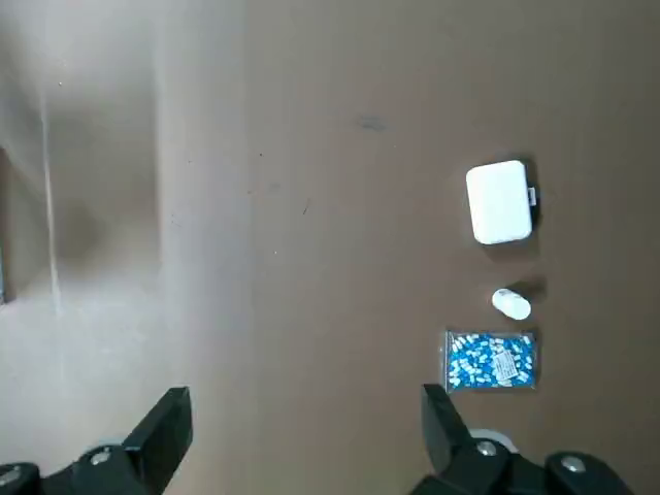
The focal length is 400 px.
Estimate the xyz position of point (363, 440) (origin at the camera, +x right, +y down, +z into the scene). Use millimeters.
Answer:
(50, 296, 613)

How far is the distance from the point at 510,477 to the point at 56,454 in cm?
76.4

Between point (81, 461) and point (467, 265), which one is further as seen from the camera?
point (467, 265)

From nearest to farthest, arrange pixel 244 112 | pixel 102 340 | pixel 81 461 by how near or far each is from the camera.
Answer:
pixel 81 461, pixel 244 112, pixel 102 340

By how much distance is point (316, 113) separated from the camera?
1.831ft

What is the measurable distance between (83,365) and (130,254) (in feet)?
0.630

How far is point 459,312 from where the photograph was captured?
1.932 feet

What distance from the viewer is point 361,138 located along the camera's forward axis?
561mm

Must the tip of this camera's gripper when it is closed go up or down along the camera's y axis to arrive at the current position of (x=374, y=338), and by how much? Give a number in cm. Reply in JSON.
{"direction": "down", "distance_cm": 7.9}

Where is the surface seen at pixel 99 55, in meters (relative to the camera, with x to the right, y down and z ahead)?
(-0.323, -0.271, 0.552)

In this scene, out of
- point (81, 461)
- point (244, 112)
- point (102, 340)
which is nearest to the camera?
point (81, 461)

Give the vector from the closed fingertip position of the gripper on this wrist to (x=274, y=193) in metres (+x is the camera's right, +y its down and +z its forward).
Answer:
(-0.072, -0.135, 0.416)

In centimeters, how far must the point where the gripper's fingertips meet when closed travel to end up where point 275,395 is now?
48.7

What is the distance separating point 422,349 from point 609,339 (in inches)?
11.05

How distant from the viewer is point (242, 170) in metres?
0.568

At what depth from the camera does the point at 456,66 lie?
1.801 feet

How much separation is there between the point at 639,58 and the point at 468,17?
242mm

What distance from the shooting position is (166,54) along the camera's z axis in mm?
551

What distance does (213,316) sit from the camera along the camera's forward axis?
23.38 inches

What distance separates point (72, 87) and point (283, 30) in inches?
12.09

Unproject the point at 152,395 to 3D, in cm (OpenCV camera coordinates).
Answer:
(-27.6, 22.5, 61.0)

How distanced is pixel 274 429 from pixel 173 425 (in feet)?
1.766

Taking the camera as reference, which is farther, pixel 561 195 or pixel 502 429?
pixel 502 429

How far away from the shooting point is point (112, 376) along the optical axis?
23.93 inches

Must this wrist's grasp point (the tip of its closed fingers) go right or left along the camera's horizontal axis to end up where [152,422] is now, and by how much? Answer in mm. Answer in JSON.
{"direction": "left", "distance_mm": 43}

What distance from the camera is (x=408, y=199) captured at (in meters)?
0.571
